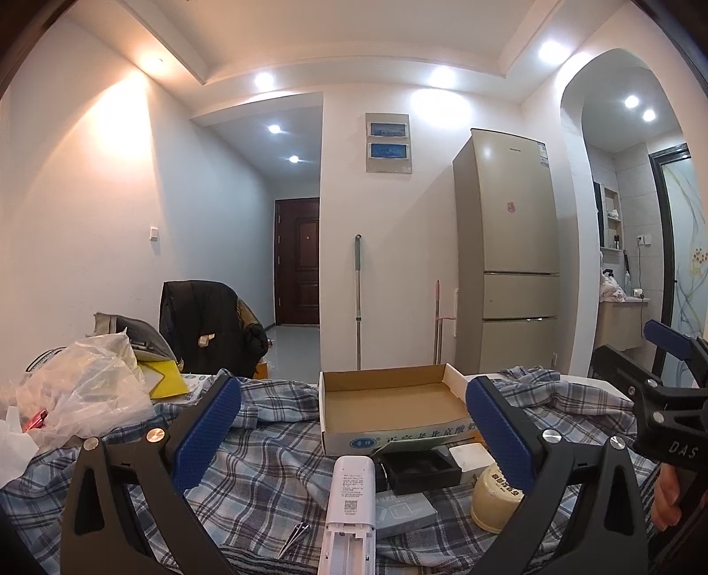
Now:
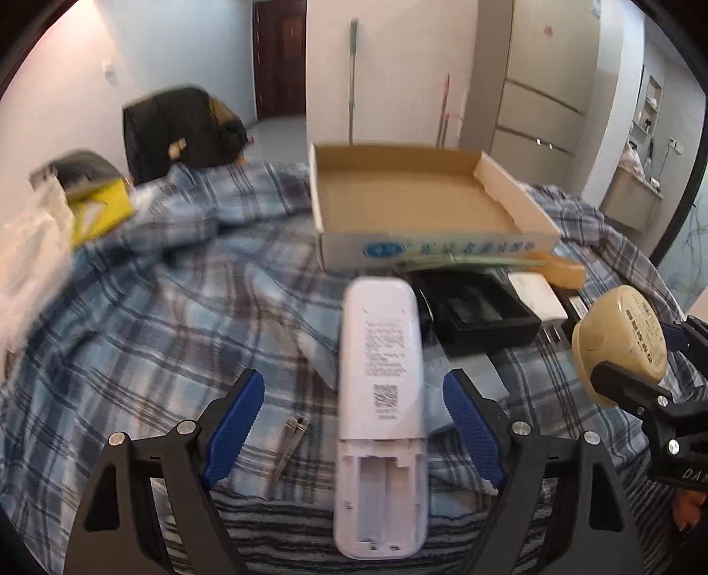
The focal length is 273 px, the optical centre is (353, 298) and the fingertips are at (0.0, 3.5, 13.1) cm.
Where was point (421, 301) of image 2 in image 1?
[380, 468]
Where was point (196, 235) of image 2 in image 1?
[242, 423]
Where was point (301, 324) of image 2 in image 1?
[309, 479]
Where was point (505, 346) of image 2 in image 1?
[444, 490]
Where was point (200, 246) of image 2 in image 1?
[244, 432]
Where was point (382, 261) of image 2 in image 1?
[361, 449]
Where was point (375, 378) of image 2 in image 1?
[346, 497]
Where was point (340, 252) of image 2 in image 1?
[335, 444]
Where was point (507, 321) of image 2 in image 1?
[433, 472]
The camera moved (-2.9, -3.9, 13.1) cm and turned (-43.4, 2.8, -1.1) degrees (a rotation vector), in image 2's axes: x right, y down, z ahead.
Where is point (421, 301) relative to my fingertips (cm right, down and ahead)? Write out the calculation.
In image 1: (380, 468)
Lens distortion: too large to triangulate
Depth by eye ~ 17.9 cm
Right of the camera = (x - centre x) * depth / focal length = (421 - 353) * 17.9 / 273 = 4.5 cm
Down from the camera = (y - centre y) * depth / focal length = (301 - 298) * 17.9 / 273 = 0.2 cm
Offset = (right, down, depth) - fingertips = (4.5, 0.2, 17.9) - (0.0, 3.5, 13.1) = (4.5, -3.3, 4.8) cm
If I closed now, would that point be between the fingertips? no
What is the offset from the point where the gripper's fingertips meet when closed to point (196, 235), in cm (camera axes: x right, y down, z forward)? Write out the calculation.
In image 1: (242, 423)
Lens distortion: too large to triangulate
Depth by eye ~ 20.0 cm
Right of the camera ~ -13.4 cm
Down from the camera ~ -5.4 cm
Offset = (right, down, depth) - fingertips = (-13.4, -5.4, 20.0) - (0.0, 3.5, 13.1) = (-13.4, -8.9, 6.9) cm
If I closed now, would that point be between the fingertips? no
